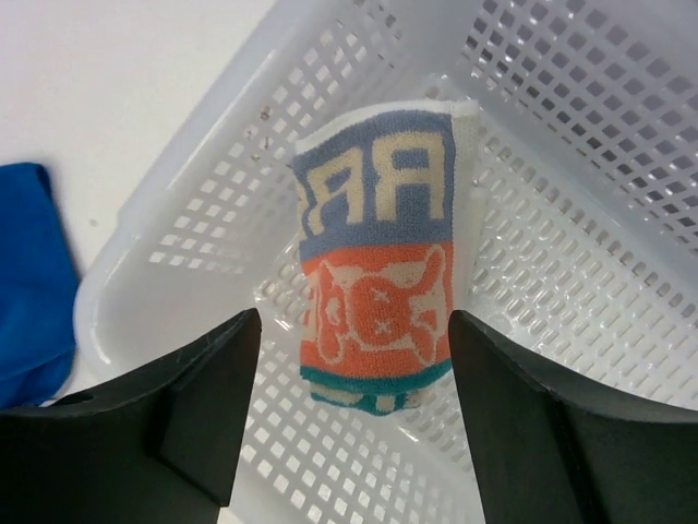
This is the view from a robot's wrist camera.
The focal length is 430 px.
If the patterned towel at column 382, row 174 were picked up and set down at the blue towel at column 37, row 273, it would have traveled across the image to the left.
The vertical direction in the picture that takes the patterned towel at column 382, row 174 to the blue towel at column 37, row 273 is down.
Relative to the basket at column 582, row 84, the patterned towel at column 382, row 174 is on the left in the image.
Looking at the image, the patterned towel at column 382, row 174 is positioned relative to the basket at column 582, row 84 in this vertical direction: down.
